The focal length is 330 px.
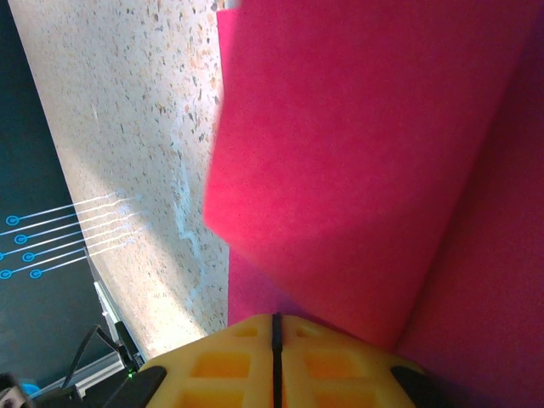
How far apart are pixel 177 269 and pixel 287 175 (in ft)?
0.39

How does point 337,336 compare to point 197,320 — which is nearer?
point 337,336

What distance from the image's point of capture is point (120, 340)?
48.1cm

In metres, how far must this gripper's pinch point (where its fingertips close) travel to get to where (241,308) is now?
0.02

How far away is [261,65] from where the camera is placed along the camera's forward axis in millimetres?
72

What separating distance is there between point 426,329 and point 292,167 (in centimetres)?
4.1

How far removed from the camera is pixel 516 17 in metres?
0.04

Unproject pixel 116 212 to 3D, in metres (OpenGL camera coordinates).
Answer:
(-0.125, -0.004, -0.264)

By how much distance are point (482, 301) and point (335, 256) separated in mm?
28

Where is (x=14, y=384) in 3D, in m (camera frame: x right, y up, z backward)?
(-0.107, -0.074, -0.137)

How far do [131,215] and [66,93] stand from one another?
14.1cm

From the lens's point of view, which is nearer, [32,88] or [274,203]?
[274,203]

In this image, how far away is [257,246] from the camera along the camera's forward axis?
0.09 meters

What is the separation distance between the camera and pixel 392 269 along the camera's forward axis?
0.06 metres

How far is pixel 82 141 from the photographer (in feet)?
0.95

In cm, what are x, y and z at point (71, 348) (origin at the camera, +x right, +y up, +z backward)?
(-42.6, -29.7, -69.6)

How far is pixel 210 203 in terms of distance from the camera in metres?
0.11

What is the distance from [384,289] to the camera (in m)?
0.06

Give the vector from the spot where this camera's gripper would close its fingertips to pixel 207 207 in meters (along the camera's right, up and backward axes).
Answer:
(-0.023, 0.034, -0.019)

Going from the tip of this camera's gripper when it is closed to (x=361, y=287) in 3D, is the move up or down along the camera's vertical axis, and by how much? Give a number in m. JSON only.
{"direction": "up", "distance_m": 0.018}

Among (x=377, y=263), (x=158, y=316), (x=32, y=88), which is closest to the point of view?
(x=377, y=263)

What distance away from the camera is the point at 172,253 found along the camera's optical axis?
0.17 m

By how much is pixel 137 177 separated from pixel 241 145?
0.383ft

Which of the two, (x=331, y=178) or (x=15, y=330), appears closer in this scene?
(x=331, y=178)

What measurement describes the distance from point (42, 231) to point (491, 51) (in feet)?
2.27

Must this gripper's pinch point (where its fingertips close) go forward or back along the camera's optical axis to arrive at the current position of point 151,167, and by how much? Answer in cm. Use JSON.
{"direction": "forward", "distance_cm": 6.3}

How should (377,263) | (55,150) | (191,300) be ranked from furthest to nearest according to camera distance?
(55,150), (191,300), (377,263)
